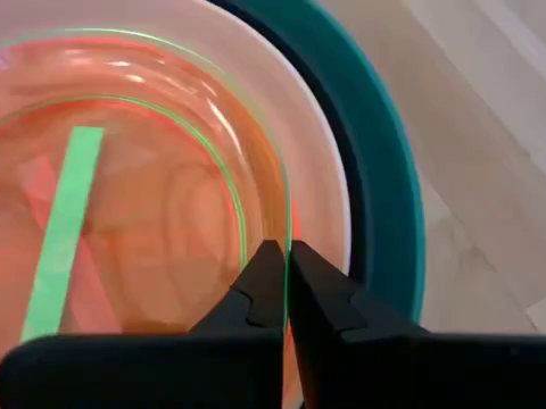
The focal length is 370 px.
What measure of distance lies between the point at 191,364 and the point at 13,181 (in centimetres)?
13.4

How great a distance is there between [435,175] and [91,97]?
15.1 centimetres

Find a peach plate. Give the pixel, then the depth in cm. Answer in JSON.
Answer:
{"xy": [321, 170], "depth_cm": 12.6}

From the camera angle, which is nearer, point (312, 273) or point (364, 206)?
point (312, 273)

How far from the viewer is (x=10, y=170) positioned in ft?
0.43

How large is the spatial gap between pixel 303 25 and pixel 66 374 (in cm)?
12.8

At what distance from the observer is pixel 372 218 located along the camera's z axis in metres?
0.12

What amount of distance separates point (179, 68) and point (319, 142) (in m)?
0.06

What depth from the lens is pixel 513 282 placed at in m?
0.16

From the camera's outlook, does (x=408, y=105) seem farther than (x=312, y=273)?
Yes

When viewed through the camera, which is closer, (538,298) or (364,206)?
(364,206)

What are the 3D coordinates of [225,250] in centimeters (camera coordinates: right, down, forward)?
(-1.7, 1.6, 13.0)

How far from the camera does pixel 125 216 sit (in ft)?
0.43

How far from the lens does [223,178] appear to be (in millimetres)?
134

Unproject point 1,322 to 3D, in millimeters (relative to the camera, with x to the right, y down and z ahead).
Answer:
(-94, 41, 121)

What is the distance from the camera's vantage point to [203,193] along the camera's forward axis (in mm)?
135

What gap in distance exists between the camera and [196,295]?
12.7 centimetres

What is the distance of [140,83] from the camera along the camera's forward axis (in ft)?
0.45

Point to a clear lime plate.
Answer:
(173,68)
